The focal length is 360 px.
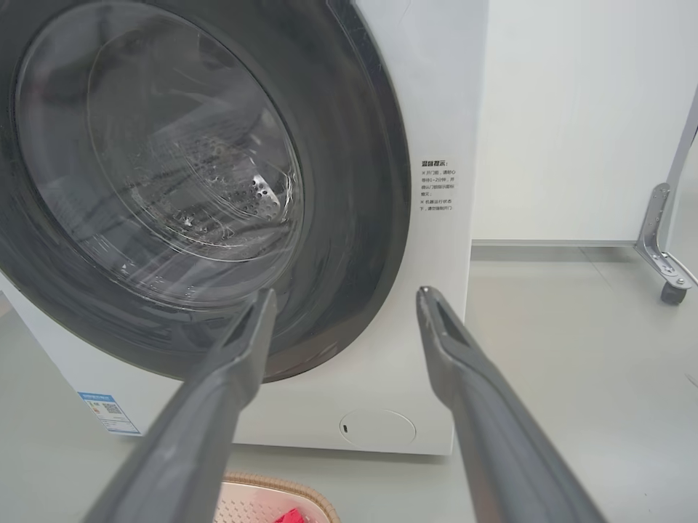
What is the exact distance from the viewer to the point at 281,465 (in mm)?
546

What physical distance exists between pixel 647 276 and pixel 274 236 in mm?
944

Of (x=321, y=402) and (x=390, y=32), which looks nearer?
(x=390, y=32)

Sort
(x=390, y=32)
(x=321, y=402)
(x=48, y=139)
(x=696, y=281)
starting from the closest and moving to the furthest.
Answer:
1. (x=390, y=32)
2. (x=48, y=139)
3. (x=321, y=402)
4. (x=696, y=281)

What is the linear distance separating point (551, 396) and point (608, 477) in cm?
14.1

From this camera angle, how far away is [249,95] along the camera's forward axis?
1.044 ft

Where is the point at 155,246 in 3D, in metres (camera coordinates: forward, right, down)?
(0.421, -0.227, -0.018)

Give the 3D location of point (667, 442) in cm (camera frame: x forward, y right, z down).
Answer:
(50.8, 48.1, 27.5)

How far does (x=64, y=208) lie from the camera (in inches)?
14.92

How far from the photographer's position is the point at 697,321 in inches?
27.77

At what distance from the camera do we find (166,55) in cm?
30.3

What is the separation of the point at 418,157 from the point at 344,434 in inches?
15.61

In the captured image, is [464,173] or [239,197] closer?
[464,173]

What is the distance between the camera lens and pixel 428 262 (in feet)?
1.093

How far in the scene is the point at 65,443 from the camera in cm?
62.1

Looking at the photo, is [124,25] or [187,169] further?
[187,169]

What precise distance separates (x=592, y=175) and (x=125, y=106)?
0.914 metres

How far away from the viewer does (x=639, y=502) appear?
445 millimetres

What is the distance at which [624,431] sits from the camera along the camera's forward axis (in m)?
0.531

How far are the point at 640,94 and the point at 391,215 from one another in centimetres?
77.3

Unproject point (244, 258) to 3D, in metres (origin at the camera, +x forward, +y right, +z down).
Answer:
(0.403, -0.117, -0.004)

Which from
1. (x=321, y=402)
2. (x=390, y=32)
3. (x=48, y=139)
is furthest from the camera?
(x=321, y=402)

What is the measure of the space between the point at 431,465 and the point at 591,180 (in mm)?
726
